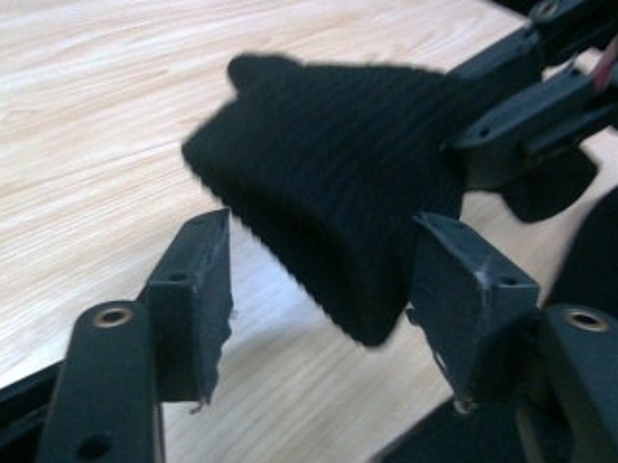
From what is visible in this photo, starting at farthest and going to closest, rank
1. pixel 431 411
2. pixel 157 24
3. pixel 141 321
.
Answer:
pixel 157 24 > pixel 431 411 > pixel 141 321

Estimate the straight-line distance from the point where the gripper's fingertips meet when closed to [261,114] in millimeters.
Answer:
42

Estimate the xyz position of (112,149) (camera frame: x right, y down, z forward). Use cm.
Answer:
(-11.3, -4.7, 23.5)

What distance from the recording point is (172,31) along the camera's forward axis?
336mm

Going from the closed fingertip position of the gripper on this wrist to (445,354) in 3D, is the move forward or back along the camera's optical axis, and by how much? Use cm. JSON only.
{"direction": "back", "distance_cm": 2.5}

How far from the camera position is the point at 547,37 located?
0.140m

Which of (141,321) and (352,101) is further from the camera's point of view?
(352,101)

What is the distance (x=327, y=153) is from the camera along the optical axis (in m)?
0.114

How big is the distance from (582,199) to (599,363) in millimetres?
259

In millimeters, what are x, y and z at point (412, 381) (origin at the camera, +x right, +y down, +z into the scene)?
(43, 62, 177)

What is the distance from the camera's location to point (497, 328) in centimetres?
7.5

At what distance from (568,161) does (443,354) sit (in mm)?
84

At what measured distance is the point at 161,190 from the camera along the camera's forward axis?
0.726ft

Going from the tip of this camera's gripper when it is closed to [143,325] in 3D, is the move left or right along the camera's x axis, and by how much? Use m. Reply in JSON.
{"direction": "left", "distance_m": 0.030}

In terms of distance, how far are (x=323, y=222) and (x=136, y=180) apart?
0.151m

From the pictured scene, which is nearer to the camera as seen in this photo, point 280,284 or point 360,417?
point 360,417

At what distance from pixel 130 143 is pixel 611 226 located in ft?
0.927

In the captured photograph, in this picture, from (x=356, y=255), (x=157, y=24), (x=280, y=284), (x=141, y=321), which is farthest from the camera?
(x=157, y=24)

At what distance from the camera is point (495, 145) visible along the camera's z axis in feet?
0.400

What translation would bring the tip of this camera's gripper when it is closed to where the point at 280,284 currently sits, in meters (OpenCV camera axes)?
(-0.016, 0.017, 0.082)

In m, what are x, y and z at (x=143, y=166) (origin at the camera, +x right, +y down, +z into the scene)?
(-0.093, -0.036, 0.230)

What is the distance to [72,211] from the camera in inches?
7.96

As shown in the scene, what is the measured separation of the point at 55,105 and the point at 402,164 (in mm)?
234

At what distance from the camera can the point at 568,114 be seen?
118 millimetres

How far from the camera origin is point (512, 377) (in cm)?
7.8

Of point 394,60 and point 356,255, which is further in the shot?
point 394,60

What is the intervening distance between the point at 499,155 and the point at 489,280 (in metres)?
0.064
